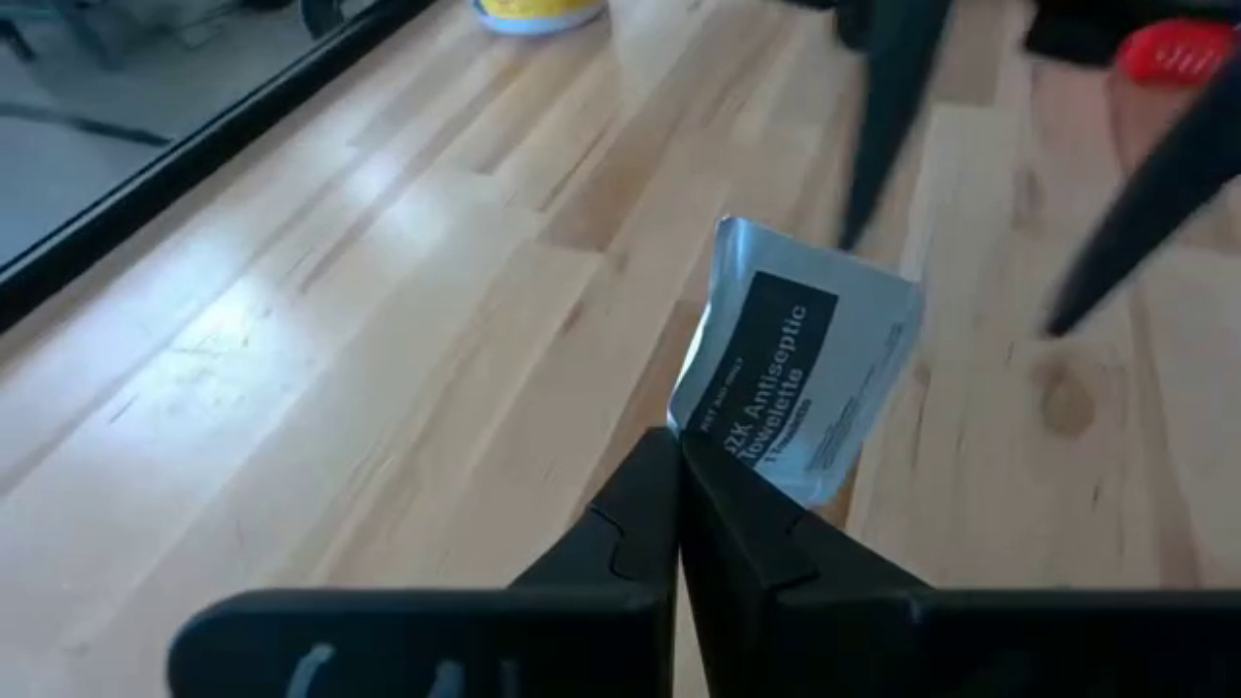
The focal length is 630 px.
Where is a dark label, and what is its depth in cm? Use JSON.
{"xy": [747, 408], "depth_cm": 11.3}
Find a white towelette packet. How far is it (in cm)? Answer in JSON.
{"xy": [811, 318], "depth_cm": 10.8}
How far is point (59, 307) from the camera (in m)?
0.323
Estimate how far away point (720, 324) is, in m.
0.107
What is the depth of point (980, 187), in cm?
30.7
